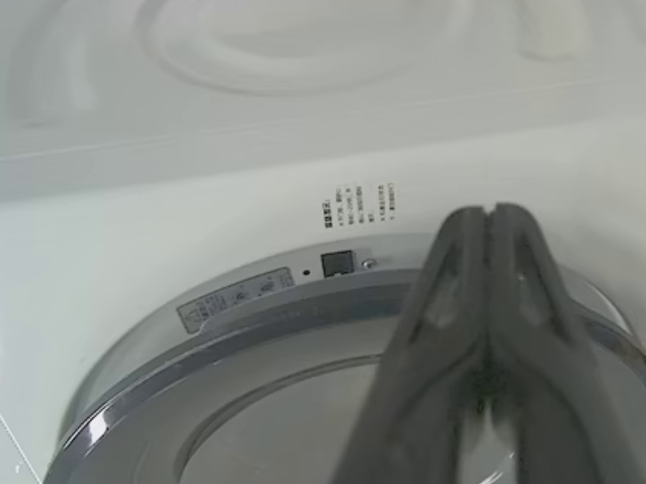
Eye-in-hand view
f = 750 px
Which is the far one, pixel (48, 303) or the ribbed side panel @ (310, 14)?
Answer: the ribbed side panel @ (310, 14)
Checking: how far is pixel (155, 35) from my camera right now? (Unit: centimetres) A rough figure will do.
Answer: approximately 58 centimetres
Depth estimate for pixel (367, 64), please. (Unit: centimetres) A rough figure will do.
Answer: approximately 52 centimetres
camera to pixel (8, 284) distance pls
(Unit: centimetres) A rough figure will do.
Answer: approximately 50 centimetres
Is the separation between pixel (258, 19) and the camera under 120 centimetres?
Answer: yes
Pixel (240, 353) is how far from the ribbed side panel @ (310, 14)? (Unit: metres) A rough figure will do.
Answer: approximately 0.27 metres
